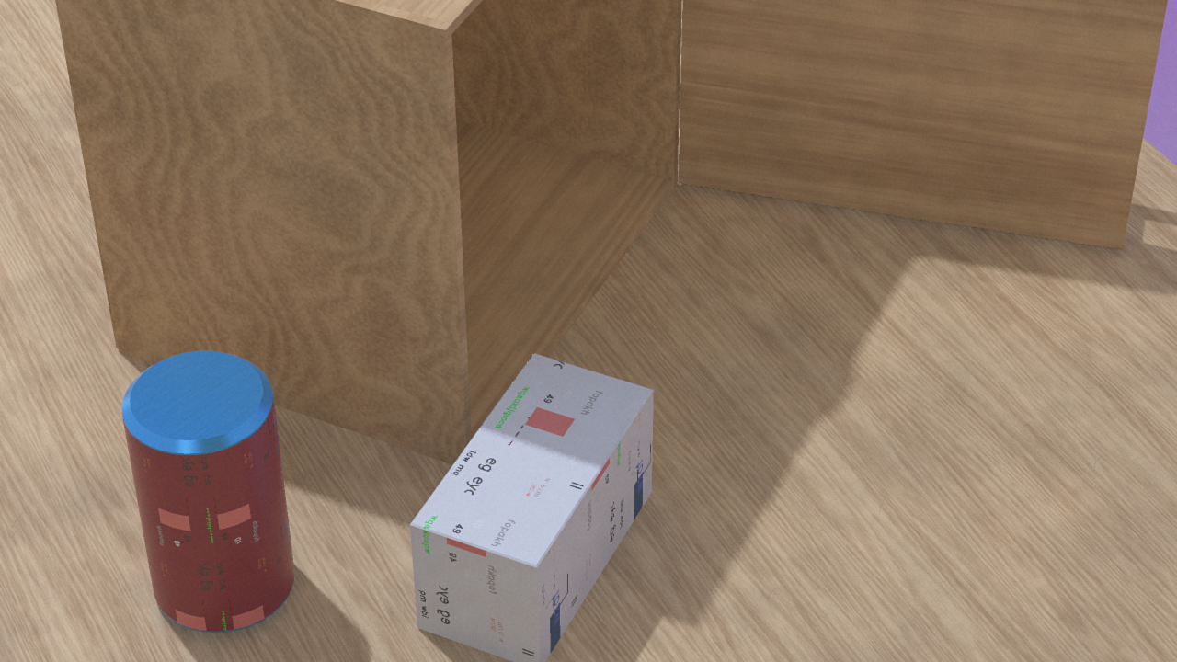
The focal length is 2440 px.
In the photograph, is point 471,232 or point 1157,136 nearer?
point 471,232

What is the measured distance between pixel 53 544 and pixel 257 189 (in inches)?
7.76

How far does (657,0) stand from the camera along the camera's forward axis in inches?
51.08

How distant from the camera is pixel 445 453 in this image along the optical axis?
1.205 metres

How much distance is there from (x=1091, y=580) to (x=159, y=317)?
0.480 m

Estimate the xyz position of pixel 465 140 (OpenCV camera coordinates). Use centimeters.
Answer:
(-7.1, -11.0, 140.1)

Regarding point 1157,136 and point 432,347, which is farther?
point 1157,136

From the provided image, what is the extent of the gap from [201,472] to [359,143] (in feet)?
0.542

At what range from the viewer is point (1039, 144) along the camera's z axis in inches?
51.06

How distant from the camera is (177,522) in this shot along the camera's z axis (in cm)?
107.4

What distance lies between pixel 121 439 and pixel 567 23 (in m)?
0.334

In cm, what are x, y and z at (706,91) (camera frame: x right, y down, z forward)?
(6.4, -13.0, 132.8)

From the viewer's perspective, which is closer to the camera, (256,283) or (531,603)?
(531,603)

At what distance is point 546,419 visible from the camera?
113.1 cm

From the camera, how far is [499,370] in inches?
49.30

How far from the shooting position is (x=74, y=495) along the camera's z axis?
46.95 inches

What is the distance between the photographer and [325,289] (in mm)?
1169
